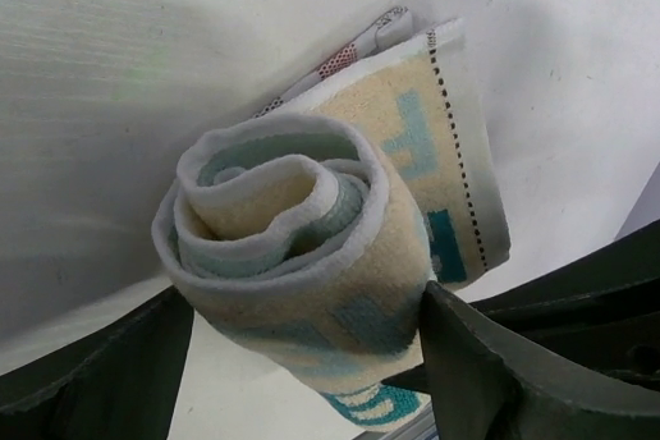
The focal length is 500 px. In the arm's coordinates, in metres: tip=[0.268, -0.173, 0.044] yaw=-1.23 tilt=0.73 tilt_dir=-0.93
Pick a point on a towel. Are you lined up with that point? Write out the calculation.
Towel: at (308, 219)
Spot straight below the gripper: (305, 287)
Gap right in the image ≈ -0.010 m
Gap up in the image ≈ 0.040 m
Image right, in the arm's axes = (cos(yaw), sin(yaw)) = (cos(-1.23), sin(-1.23)) = (0.334, -0.942)
Image up, in the arm's axes = (-sin(yaw), cos(yaw)) = (0.942, 0.334)
Move = gap right · image right + gap up · image up = -0.010 · (0.334, -0.942) + 0.040 · (0.942, 0.334) = (0.034, 0.023) m
New position = tip + move = (0.268, -0.173) + (0.034, 0.023) = (0.302, -0.150) m
Length of the move = √(0.034² + 0.023²) = 0.041 m
Lined up (within 0.02 m)? 0.041 ≥ 0.02, so no
